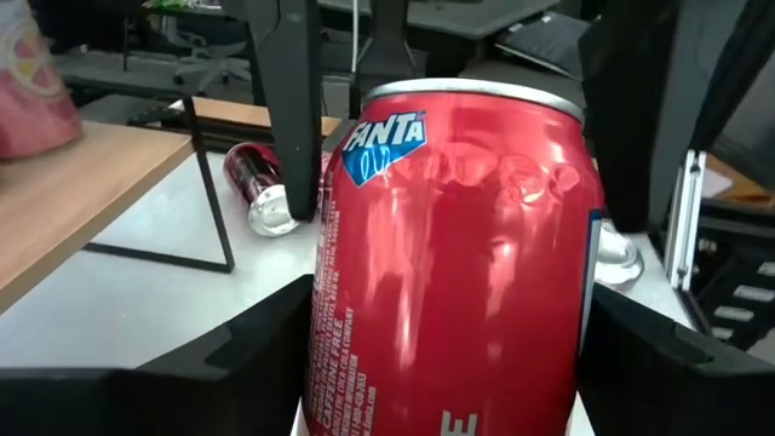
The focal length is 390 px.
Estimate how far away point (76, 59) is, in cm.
280.1
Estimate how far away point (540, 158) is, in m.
0.07
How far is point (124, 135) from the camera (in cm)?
29.0
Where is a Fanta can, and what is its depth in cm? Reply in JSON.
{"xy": [460, 182], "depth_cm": 6.7}
